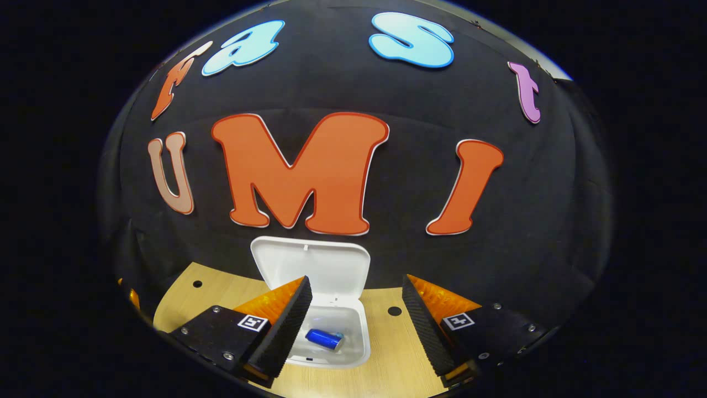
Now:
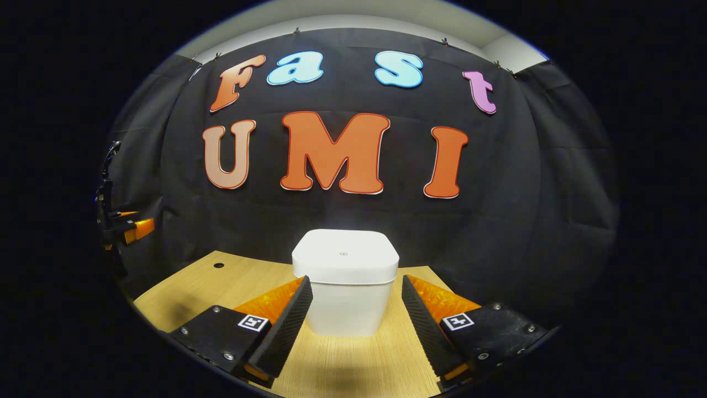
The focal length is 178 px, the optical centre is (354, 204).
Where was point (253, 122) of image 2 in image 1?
[182, 136]
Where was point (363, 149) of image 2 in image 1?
[339, 175]
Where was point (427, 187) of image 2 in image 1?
[432, 224]
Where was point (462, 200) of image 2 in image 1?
[472, 236]
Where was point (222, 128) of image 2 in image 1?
[159, 142]
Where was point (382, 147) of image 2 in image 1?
[371, 173]
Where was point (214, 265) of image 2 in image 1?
[193, 284]
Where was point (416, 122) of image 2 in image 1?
[435, 131]
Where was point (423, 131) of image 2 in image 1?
[443, 146]
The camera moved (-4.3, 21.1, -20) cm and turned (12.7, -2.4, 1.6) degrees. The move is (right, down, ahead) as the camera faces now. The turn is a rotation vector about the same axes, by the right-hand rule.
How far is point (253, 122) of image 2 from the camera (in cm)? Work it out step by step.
Match in image 1: (182, 136)
Lens distortion: too large to triangulate
Estimated depth ≈ 49.5 cm
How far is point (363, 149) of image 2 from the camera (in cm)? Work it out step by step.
Match in image 1: (339, 175)
Lens distortion: too large to triangulate
Estimated depth ≈ 53.9 cm
